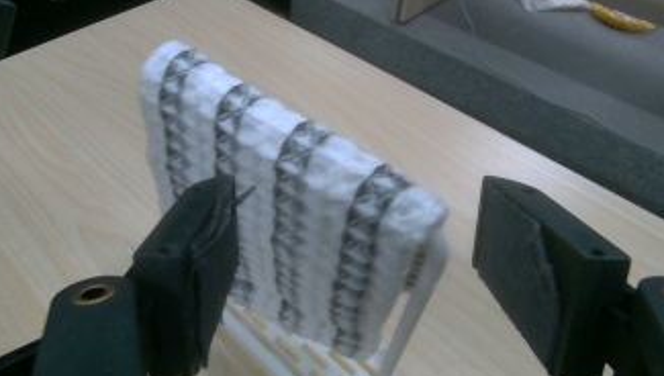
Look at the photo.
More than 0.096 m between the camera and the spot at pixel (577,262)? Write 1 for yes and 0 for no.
0

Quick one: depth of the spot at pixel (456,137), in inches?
Estimated at 18.1 in.

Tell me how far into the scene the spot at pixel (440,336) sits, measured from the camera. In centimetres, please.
Roughly 32.3 cm.

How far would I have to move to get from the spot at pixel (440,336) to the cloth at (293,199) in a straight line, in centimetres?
That's roughly 20.7 cm.

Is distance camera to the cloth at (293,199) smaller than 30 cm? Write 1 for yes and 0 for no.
1

